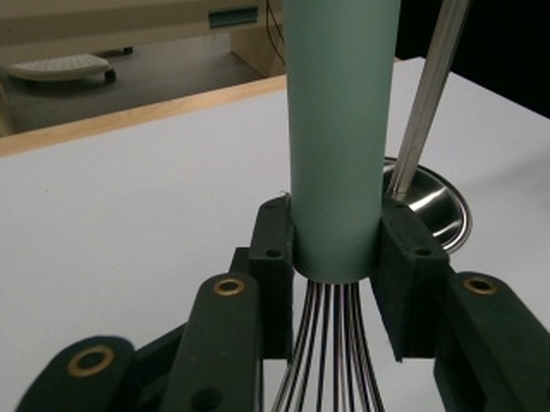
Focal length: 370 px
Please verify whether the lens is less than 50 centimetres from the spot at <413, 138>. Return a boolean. true
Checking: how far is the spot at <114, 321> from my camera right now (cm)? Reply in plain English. 26.6 centimetres from the camera.
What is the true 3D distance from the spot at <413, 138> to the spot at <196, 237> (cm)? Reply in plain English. Roughly 20.4 centimetres.
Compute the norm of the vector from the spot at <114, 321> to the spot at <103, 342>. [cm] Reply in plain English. I'd say 22.8 centimetres.
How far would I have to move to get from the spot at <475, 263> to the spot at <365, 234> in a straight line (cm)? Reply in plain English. It comes to 26.9 centimetres.
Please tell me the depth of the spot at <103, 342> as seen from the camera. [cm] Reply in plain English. Somewhere near 6.2 centimetres.
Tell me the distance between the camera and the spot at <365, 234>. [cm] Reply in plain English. It's roughly 9.1 centimetres from the lens.
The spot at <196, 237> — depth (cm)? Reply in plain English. 32.5 centimetres from the camera.
